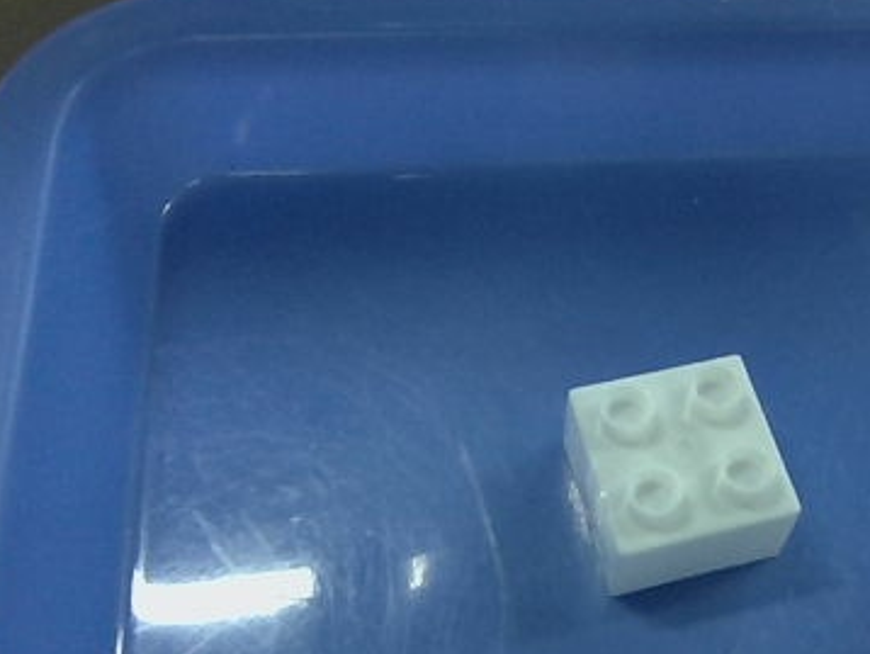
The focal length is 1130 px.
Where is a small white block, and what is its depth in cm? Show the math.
Location: (674, 453)
Endpoints: (657, 373), (705, 569)
Apparent span = √((705 - 657)² + (569 - 373)²) = 202 px
Physical span ≈ 3.5 cm
Depth = focal length · physical span / apparent span = 1130 · 3.5 / 202 = 19.6 cm
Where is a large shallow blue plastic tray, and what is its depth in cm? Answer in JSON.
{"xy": [246, 601], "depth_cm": 19.3}
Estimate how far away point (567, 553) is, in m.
0.201
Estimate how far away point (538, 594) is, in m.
0.197
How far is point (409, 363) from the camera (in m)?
0.218
